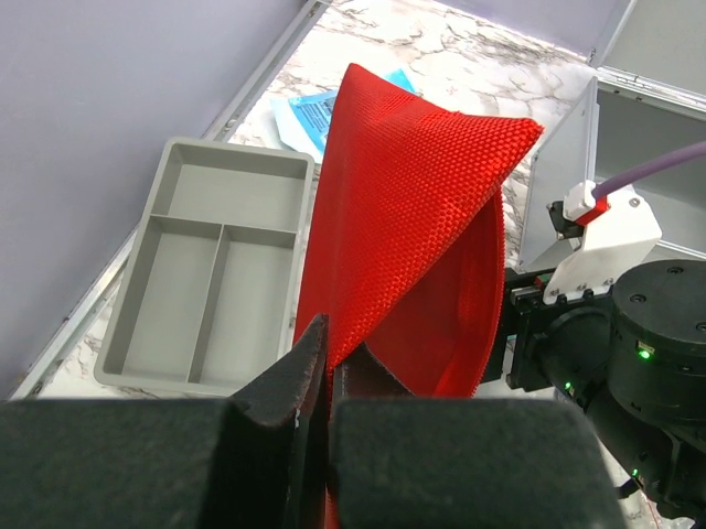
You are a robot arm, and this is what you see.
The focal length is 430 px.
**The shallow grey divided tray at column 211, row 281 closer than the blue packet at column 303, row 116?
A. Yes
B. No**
A

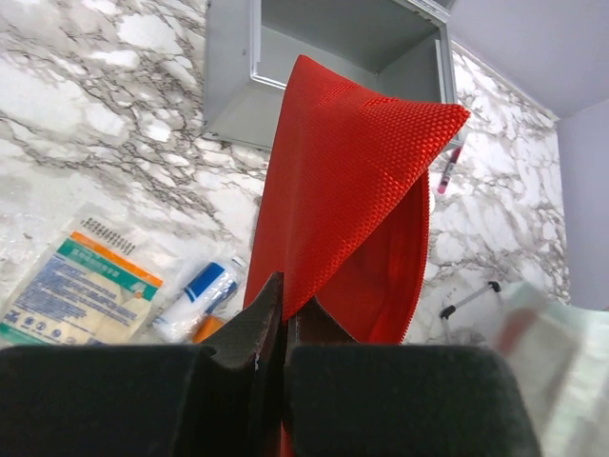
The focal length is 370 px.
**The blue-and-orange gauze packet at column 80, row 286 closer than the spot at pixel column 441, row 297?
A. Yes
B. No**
A

